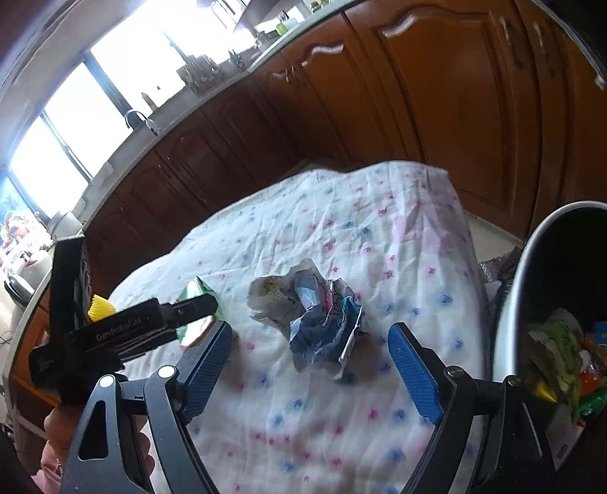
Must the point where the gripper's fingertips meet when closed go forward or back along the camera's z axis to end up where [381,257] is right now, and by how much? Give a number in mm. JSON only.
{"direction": "forward", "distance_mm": 35}

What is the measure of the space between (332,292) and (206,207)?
1386 mm

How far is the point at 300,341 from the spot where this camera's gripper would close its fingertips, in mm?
11

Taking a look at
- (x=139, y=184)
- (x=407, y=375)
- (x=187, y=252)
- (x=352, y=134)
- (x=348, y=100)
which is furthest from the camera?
(x=139, y=184)

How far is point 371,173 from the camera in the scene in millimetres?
241

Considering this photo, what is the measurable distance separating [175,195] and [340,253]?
134.1cm

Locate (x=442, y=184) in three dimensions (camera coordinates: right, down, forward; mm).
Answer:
(145, -82, 210)

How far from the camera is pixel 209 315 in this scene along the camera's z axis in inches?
7.16

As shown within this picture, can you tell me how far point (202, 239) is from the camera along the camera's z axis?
1.165 feet

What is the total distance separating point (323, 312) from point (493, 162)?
59.6 cm

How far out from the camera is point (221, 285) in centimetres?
24.9

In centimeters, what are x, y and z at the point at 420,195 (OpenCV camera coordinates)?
(10.2, -5.9, 18.6)

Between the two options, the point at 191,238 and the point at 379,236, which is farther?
the point at 191,238

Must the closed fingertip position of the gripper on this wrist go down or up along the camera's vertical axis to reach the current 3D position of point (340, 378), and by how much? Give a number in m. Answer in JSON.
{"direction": "down", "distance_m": 0.035}

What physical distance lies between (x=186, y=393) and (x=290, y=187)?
42.1cm

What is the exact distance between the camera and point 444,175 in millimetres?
225

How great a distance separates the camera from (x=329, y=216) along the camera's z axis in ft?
0.728

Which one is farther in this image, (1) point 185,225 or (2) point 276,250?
(1) point 185,225

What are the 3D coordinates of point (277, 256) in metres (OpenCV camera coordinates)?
(-0.029, -0.004, 0.228)

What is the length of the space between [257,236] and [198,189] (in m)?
1.206

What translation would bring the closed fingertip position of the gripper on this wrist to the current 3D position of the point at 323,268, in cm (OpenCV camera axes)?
(1.2, -3.0, 5.8)

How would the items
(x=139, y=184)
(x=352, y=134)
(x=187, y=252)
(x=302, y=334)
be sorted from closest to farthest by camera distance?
(x=302, y=334) < (x=187, y=252) < (x=352, y=134) < (x=139, y=184)

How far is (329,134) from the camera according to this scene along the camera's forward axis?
98.6cm

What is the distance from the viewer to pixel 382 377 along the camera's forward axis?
0.115 m

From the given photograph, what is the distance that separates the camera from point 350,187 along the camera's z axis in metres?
0.238

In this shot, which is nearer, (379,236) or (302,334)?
(302,334)

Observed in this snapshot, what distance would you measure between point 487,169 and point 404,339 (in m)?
0.607
